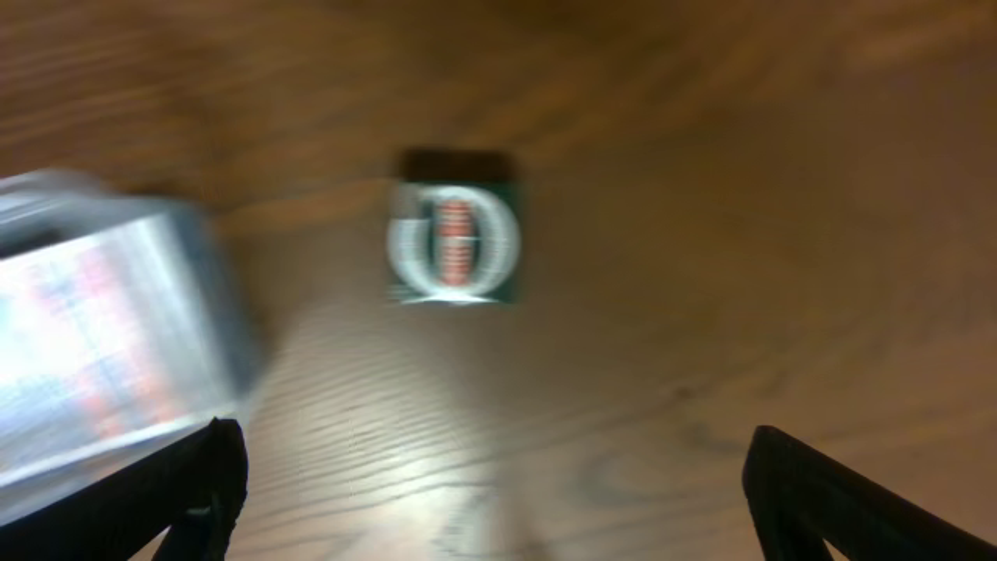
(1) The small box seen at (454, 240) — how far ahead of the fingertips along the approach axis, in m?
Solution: 0.161 m from the fingertips.
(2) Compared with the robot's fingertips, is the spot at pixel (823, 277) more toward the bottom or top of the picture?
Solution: The spot at pixel (823, 277) is closer to the top edge than the robot's fingertips.
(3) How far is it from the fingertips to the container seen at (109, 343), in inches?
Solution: The gap is 9.1 in.
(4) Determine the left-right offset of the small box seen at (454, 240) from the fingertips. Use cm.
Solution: 2.0 cm to the left or so.
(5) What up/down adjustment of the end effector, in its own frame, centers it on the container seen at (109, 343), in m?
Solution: It's 0.055 m down in the gripper's frame.
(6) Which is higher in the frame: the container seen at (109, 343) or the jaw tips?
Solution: The container seen at (109, 343) is higher in the frame.
